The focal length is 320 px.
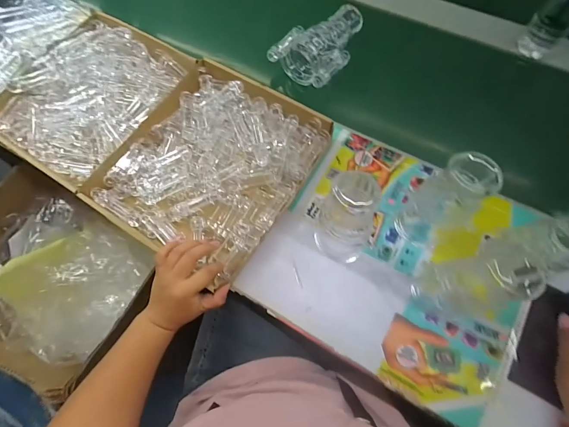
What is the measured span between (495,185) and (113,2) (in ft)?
3.518

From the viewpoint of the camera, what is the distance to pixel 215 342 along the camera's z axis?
20.40 inches

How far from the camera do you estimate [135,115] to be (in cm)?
54.5

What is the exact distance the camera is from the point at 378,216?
499mm

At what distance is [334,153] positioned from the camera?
0.539 meters

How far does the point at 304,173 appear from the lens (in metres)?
0.490

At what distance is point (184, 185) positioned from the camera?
0.515 metres

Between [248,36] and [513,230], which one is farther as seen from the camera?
[248,36]

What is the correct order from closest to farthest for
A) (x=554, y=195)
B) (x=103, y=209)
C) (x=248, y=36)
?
(x=554, y=195) → (x=103, y=209) → (x=248, y=36)

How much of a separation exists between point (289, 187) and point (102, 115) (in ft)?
1.100

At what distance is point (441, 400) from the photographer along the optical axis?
0.412 metres

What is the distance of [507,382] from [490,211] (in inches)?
9.92

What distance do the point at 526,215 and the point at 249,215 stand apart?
15.80 inches

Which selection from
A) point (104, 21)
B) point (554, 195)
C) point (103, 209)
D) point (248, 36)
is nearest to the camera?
point (554, 195)

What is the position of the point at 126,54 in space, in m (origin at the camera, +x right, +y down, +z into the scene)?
(-0.302, -0.304, 0.608)

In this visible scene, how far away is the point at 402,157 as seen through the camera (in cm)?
52.8

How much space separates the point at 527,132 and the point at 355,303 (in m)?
0.373

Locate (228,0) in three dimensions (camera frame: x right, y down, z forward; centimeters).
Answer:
(-14.4, -54.6, 81.6)

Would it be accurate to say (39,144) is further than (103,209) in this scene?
Yes

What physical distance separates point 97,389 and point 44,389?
0.773 feet

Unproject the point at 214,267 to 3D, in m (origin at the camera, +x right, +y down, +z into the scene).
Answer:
(-0.092, 0.071, 0.419)

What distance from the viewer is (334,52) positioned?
0.584 meters

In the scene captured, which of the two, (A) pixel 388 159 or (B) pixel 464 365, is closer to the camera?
(B) pixel 464 365
